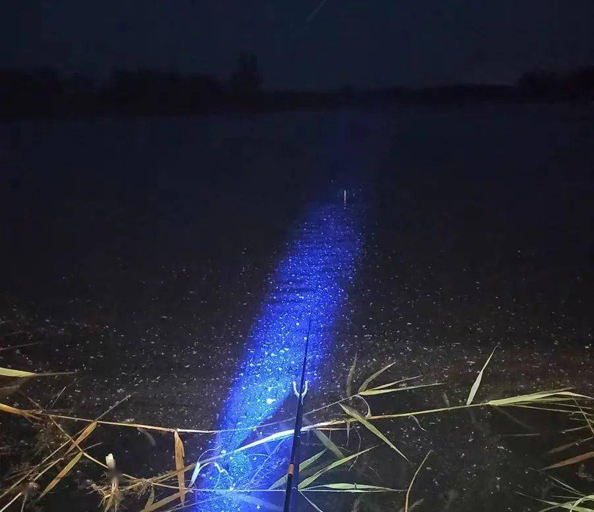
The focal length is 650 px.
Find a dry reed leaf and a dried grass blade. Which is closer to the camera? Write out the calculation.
Dry reed leaf: at (395, 389), depth ~ 205.2 cm
Dried grass blade: at (353, 488), depth ~ 173.6 cm
Compare the depths: 173.6 < 205.2
Closer to the camera: dried grass blade
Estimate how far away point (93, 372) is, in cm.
217.6
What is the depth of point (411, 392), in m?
2.044
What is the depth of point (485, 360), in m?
2.184
